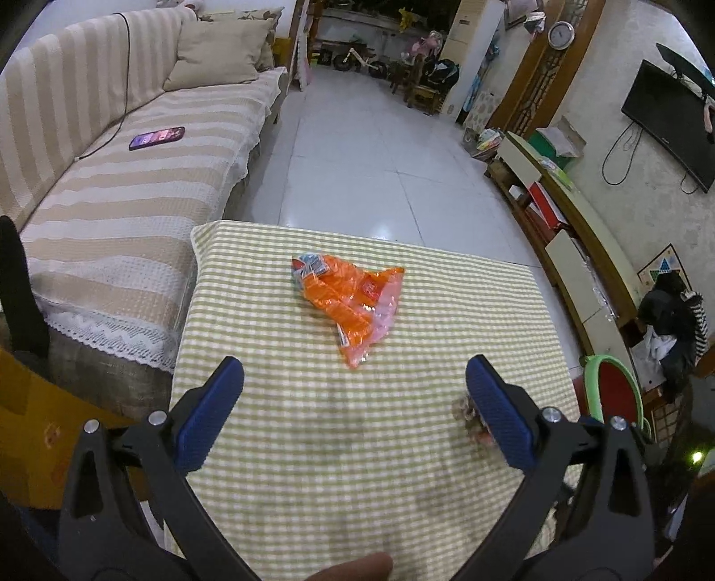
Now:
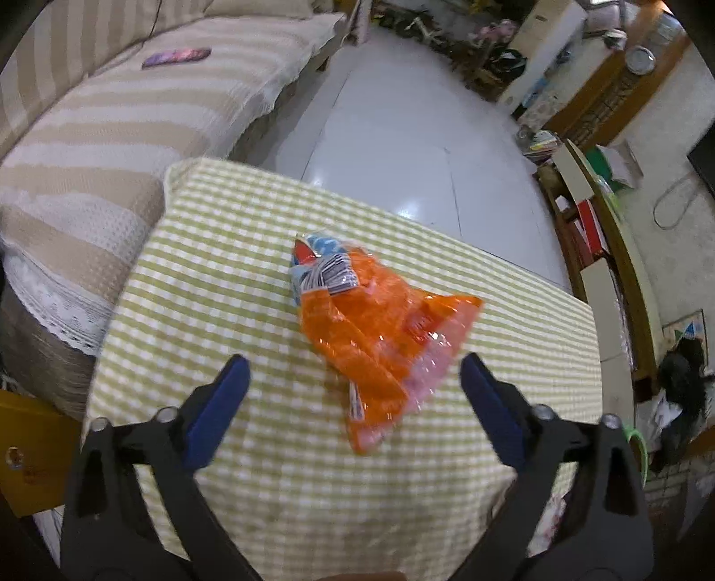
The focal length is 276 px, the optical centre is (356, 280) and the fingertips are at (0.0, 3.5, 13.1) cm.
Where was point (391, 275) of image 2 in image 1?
[346, 262]
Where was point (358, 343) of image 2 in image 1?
[335, 298]
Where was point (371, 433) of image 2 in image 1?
[355, 352]
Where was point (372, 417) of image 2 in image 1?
[353, 342]
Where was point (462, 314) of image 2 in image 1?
[394, 280]
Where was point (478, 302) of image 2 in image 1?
[403, 270]
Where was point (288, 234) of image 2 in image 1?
[287, 258]
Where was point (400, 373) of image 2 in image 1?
[364, 315]
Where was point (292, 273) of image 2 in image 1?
[294, 276]
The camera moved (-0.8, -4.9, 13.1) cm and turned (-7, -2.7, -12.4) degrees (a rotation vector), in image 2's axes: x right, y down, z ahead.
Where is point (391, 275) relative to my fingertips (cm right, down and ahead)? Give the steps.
Same point in image 1: (346, 262)
Lens distortion: small
Corrected for the turn = (346, 262) rotated by (7, 2.7, 12.4) degrees = (367, 228)
Shift in y = 228 - 275 = -47 px
Pixels from centre = 228 - 280 = -52 px
Depth = (focal length * move down - pixels from centre * move ahead) / shift = (276 * (-4.9) - (-52) * 13.1) / (-47) = (-1352.4 - (-681.2)) / (-47) = -671.2 / (-47) = 14.3 cm
Right of the camera = (x - centre x) * depth / focal length = (391 - 356) * 14.3 / 276 = 1.8 cm
Down from the camera = (y - centre y) * depth / focal length = (275 - 280) * 14.3 / 276 = -0.3 cm
From the fingertips = (right, down, depth) - fingertips = (1.8, -0.3, 14.3) - (0.0, 3.5, 13.1) = (1.8, -3.8, 1.2) cm
If I closed now, would that point be between the fingertips? no
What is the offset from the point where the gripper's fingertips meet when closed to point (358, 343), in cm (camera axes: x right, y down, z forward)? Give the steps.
Same point in image 1: (335, 298)
Lens distortion: small
Corrected for the turn = (335, 298) rotated by (7, 2.7, 12.4) degrees = (348, 261)
Shift in y = 261 - 343 = -82 px
Pixels from centre = 261 - 280 = -19 px
Depth = (focal length * move down - pixels from centre * move ahead) / shift = (276 * (-4.9) - (-19) * 13.1) / (-82) = (-1352.4 - (-248.9)) / (-82) = -1103.5 / (-82) = 13.5 cm
Right of the camera = (x - centre x) * depth / focal length = (358 - 356) * 13.5 / 276 = 0.1 cm
Down from the camera = (y - centre y) * depth / focal length = (343 - 280) * 13.5 / 276 = 3.1 cm
From the fingertips = (right, down, depth) - fingertips = (0.1, 3.1, 13.5) - (0.0, 3.5, 13.1) = (0.1, -0.4, 0.4) cm
If I closed now, would that point be between the fingertips? yes
